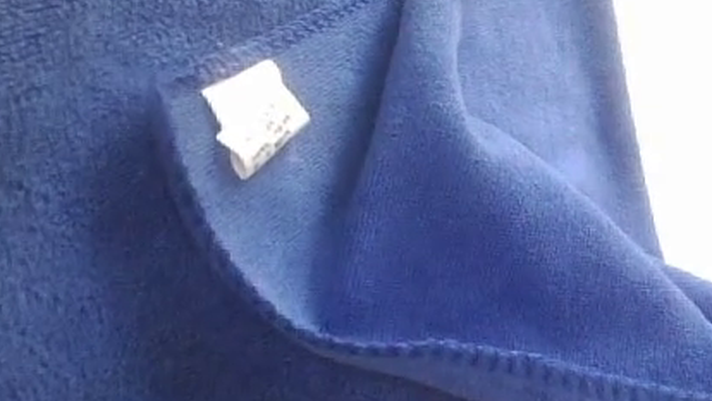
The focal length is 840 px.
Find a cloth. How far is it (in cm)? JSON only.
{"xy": [435, 293], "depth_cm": 20.5}
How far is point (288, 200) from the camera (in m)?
0.198
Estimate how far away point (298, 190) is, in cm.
20.1
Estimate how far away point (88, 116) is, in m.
0.158
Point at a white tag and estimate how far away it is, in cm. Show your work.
Location: (260, 114)
Endpoints: (236, 76), (276, 152)
Apparent span = √((276 - 236)² + (152 - 76)²) = 86 px
Real span ≈ 1.8 cm
Depth = focal length × real span / apparent span = 840 × 1.8 / 86 = 17.6 cm
